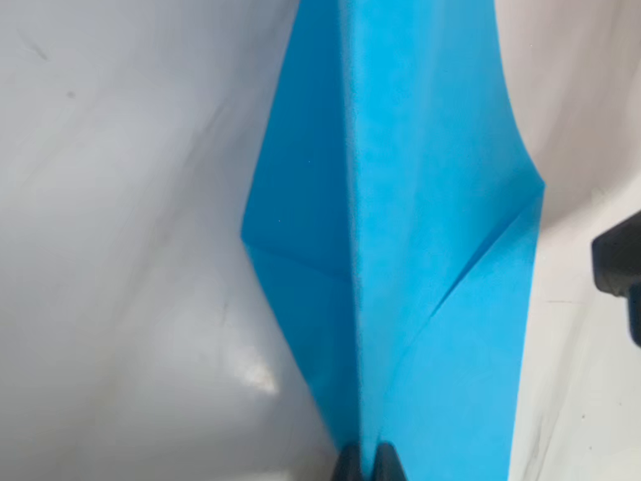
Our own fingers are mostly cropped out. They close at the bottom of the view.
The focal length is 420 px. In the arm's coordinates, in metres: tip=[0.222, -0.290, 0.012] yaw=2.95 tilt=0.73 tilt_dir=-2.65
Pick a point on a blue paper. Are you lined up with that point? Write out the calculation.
Blue paper: at (403, 349)
Spot straight below the gripper: (349, 461)
Error right in the image ≈ 0.014 m
Error up in the image ≈ 0.023 m
Image right, in the arm's axes = (cos(yaw), sin(yaw)) = (cos(2.95), sin(2.95)) = (-0.982, 0.190)
Image up, in the arm's axes = (-sin(yaw), cos(yaw)) = (-0.190, -0.982)
Move = error right × image right + error up × image up = 0.014 × (-0.982, 0.190) + 0.023 × (-0.190, -0.982) = (-0.018, -0.020) m
Target = tip + move = (0.222, -0.290) + (-0.018, -0.020) = (0.204, -0.310) m
Length of the move = √((-0.018)² + (-0.020)²) = 0.027 m
Lined up (within 0.02 m)? 0.027 ≥ 0.02, so no
